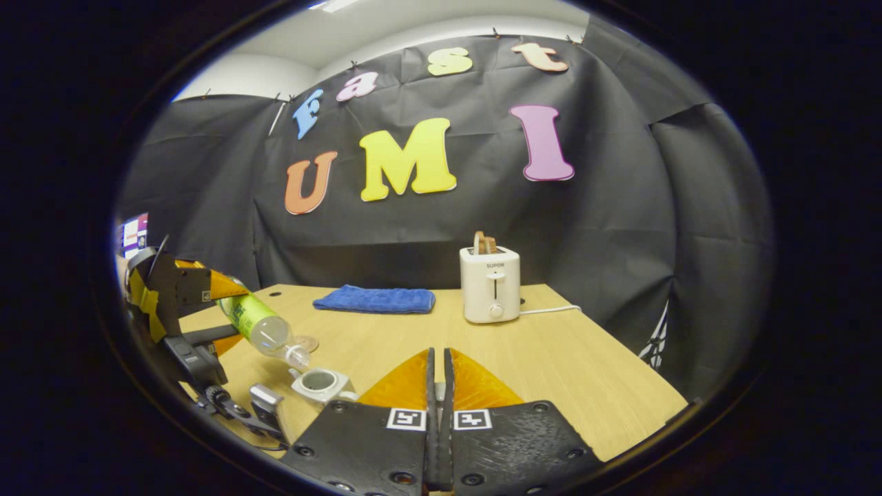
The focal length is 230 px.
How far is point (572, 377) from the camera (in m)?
0.251
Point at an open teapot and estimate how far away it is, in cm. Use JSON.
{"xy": [318, 382], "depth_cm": 21.2}
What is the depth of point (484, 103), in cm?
58.8
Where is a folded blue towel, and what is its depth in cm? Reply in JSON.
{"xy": [375, 300], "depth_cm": 63.4}
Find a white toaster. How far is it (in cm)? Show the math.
Position in the image: (490, 283)
Edge pixels: (461, 286), (519, 283)
Apparent size = sqrt((519 - 461)^2 + (286 - 283)^2) = 58 px
True size: about 12.7 cm
Distance from the camera = focal length * true size / apparent size = 230 * 12.7 / 58 = 50.4 cm
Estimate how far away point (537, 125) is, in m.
0.525
